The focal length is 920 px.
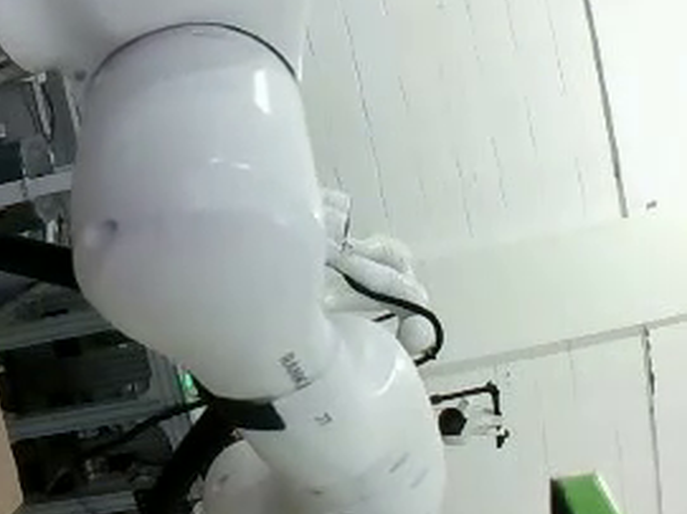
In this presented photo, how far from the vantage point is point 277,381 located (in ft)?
1.23

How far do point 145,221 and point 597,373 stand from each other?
3.80 m

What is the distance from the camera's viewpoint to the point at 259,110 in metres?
0.33

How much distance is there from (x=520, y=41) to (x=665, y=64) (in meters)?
0.62

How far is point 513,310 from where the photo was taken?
3.88m

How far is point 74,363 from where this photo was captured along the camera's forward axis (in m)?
2.61

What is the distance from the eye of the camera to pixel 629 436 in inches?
153.60

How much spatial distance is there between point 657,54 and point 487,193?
940mm

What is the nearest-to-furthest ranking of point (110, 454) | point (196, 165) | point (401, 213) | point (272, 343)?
point (196, 165)
point (272, 343)
point (110, 454)
point (401, 213)

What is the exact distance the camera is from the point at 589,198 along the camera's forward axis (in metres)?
3.78

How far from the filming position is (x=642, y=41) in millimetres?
3658

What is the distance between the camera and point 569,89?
371.8 centimetres

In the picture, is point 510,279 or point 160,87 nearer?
point 160,87

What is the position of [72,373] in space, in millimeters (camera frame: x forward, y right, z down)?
(2610, -795, 343)

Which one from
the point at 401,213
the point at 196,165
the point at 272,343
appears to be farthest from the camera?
the point at 401,213

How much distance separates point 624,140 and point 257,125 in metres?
3.64

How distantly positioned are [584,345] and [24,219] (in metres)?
2.37

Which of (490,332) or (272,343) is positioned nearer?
(272,343)

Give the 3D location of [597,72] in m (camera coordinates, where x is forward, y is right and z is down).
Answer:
(3.693, 1.061, -0.768)

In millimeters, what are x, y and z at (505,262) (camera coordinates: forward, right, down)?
(3855, 687, 20)

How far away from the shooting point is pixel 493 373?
3923 millimetres

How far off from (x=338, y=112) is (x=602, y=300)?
137.3cm

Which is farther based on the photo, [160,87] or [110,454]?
[110,454]
